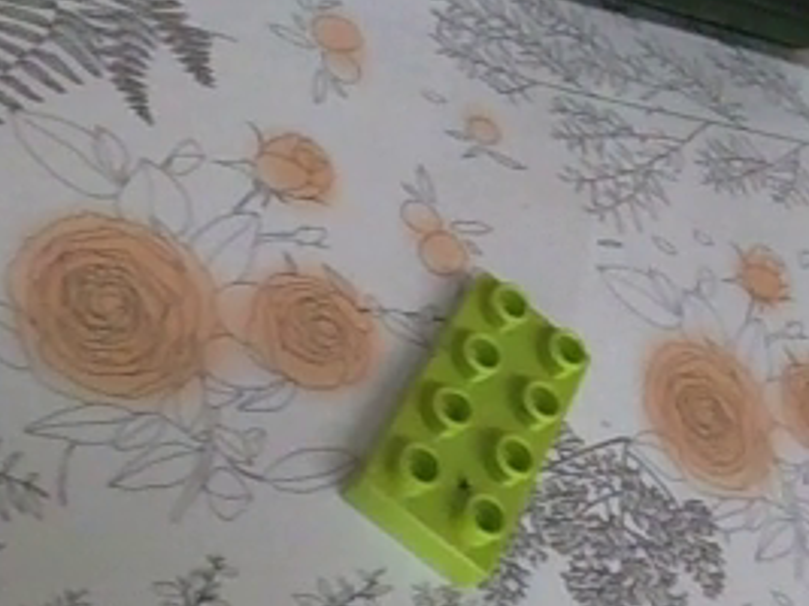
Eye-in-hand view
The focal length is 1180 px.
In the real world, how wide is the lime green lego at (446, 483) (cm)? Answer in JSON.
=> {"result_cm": 3.0}
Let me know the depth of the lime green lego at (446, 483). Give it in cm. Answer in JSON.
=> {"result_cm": 22.9}
